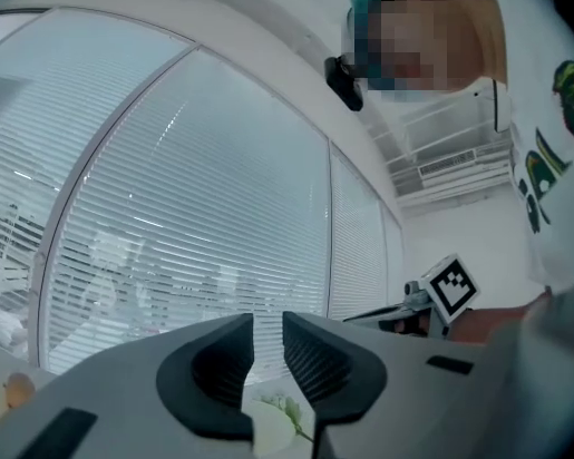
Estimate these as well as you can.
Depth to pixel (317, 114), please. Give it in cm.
Roughly 124.4 cm from the viewpoint.
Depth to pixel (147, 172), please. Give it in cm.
Roughly 39.7 cm from the viewpoint.
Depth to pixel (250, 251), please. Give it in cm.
Roughly 59.4 cm from the viewpoint.
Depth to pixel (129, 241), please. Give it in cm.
Roughly 33.7 cm from the viewpoint.
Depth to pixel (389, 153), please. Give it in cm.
Roughly 268.3 cm from the viewpoint.
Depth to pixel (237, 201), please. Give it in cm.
Roughly 60.3 cm from the viewpoint.
